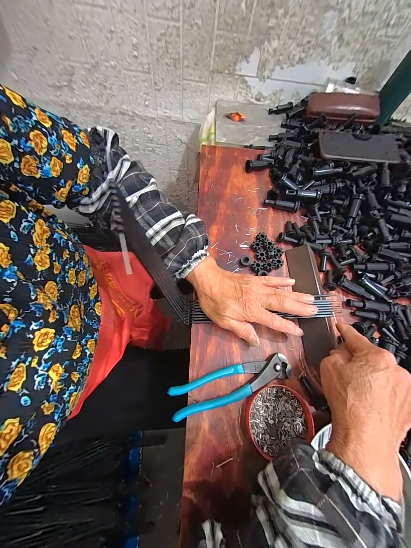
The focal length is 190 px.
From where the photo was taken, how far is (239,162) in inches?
17.64

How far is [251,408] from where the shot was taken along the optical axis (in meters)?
0.247

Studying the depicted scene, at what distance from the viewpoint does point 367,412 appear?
16.9 centimetres

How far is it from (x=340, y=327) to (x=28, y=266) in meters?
0.360

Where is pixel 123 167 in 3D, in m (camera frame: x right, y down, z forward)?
(-0.103, -0.134, 0.241)

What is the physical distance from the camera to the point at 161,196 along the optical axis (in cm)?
27.4

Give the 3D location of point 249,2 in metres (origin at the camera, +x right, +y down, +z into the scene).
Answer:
(0.096, -0.593, 0.418)

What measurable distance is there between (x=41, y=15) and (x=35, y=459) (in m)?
0.819

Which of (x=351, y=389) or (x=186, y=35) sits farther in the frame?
(x=186, y=35)

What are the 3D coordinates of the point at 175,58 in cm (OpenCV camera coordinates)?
(-7.7, -55.7, 49.5)

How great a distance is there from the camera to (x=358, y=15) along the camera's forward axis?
0.417m

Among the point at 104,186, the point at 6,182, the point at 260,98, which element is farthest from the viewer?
the point at 260,98

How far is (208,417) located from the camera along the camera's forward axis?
0.796ft

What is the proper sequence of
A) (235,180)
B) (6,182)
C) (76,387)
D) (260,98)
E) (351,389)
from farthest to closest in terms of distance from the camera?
(260,98), (235,180), (76,387), (351,389), (6,182)

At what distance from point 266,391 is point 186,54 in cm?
76.4

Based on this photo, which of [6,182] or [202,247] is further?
[202,247]

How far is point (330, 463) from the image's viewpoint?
0.511ft

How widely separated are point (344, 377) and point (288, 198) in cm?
32.2

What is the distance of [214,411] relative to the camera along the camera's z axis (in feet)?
0.808

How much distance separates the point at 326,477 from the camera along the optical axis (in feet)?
0.477

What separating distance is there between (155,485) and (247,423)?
0.838 metres

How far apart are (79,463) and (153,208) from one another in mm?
968

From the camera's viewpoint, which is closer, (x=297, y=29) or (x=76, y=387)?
(x=76, y=387)
